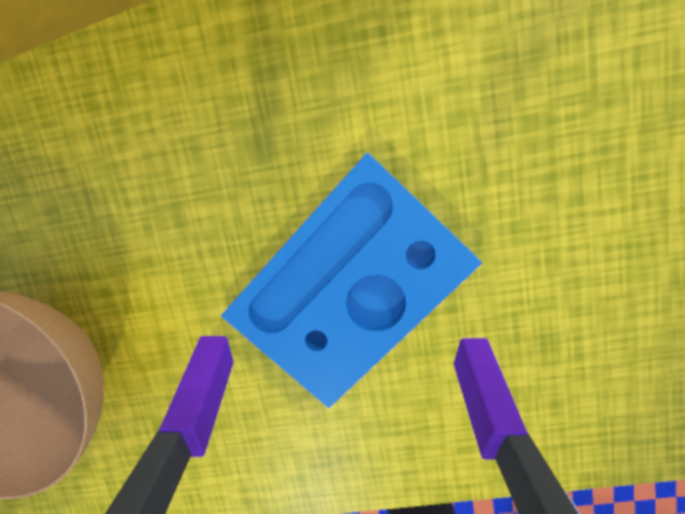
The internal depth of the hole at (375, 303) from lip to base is 7 mm.
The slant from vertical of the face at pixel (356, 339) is 90°.
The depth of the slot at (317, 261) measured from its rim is 5 mm.
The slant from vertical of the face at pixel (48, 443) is 37°.
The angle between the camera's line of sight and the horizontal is 78°.
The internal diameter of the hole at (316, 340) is 12 mm.
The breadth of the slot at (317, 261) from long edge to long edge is 24 mm.
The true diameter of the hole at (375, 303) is 32 mm.
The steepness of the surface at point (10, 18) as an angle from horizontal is 90°.
